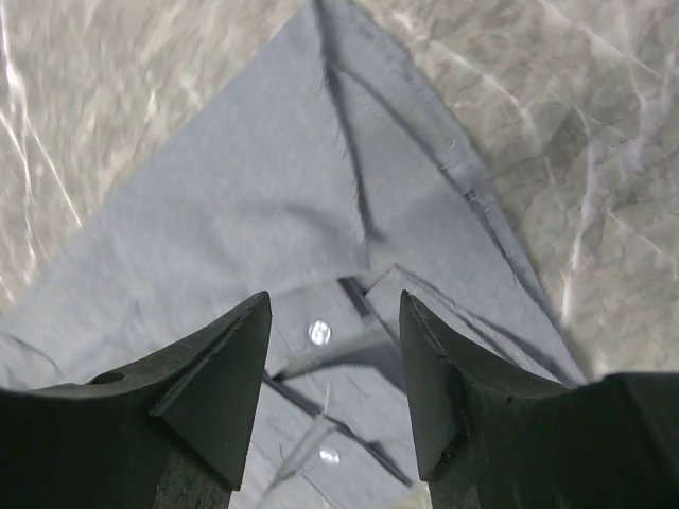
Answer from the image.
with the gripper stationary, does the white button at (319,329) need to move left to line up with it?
no

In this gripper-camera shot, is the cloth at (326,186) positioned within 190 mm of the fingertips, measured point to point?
yes

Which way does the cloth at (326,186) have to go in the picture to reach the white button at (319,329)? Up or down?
down

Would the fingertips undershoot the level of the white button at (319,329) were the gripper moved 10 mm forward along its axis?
yes

